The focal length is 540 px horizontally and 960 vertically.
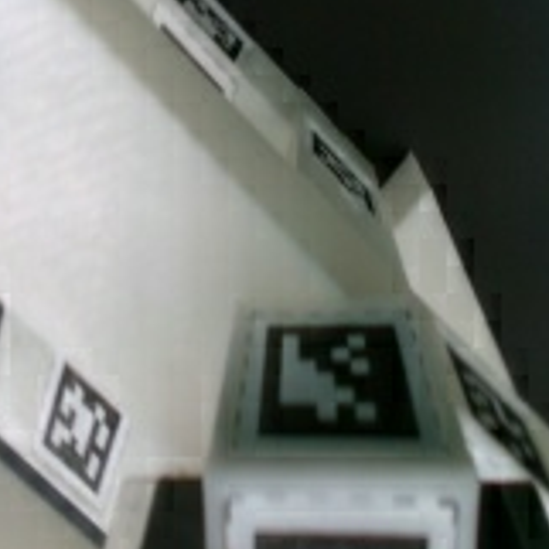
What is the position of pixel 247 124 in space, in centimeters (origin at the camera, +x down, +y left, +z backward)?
(-1.7, 0.5, -10.7)

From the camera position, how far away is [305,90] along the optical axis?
17.9 cm

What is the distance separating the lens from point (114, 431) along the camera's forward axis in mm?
175

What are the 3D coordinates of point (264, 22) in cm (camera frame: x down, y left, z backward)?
(-4.7, 0.3, -17.6)

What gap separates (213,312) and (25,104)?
0.116 ft

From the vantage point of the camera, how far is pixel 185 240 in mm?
89

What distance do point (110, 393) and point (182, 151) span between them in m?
0.027

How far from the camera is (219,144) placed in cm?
9.1

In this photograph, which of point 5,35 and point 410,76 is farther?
point 410,76

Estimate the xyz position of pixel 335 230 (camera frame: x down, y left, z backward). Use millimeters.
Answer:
(-5, -12, -102)

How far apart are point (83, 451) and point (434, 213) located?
0.385 ft

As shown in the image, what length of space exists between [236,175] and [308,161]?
0.160ft

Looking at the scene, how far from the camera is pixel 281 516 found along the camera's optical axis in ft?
0.196

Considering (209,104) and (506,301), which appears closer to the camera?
(209,104)

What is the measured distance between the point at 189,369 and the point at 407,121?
0.366 ft

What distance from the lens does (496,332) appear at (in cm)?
19.0

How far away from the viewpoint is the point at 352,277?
0.315ft

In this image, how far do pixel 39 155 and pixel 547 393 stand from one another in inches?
6.92

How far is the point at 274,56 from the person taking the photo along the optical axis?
17.8cm

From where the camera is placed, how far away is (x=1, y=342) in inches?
6.70

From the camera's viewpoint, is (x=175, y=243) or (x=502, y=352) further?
(x=502, y=352)
